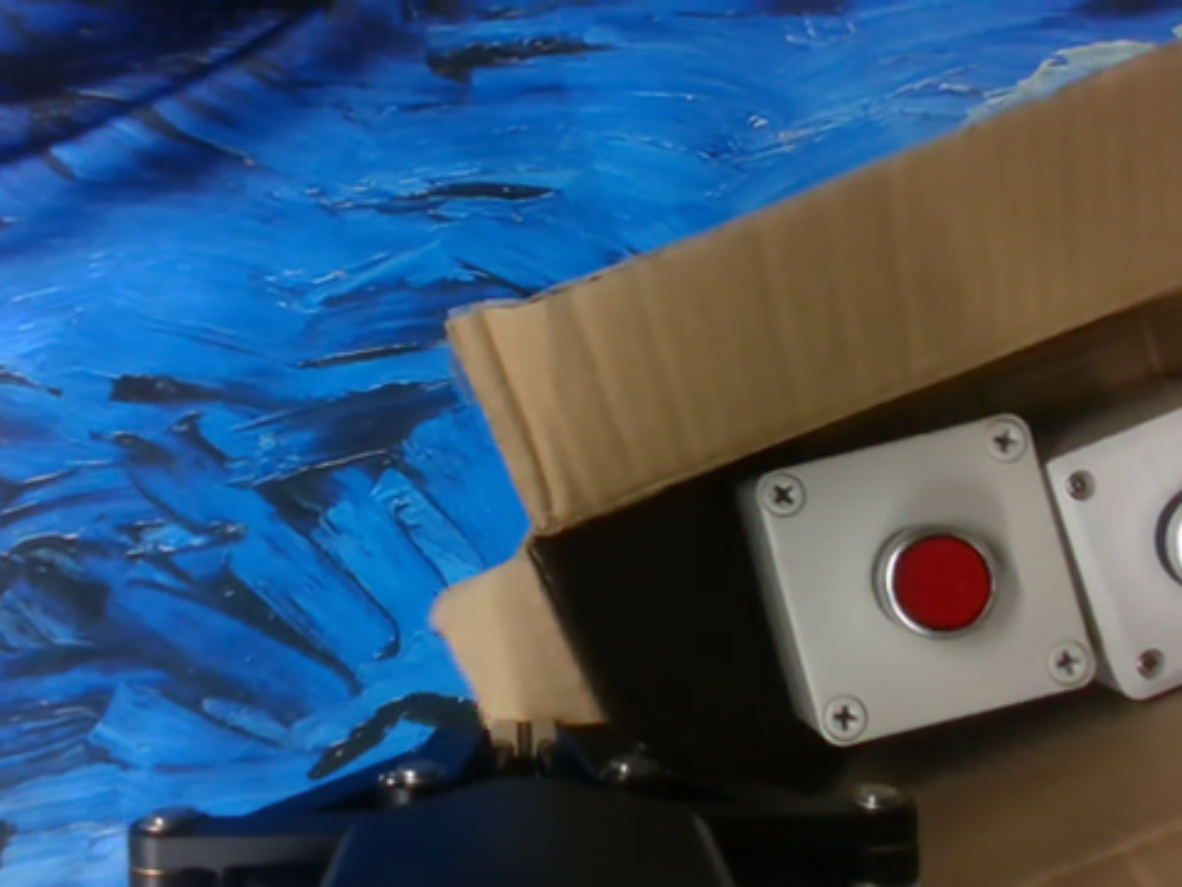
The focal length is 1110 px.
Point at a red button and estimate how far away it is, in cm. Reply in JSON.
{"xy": [939, 585], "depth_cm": 28.2}
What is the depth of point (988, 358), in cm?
24.2
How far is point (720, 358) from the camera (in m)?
0.23
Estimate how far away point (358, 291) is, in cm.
39.4
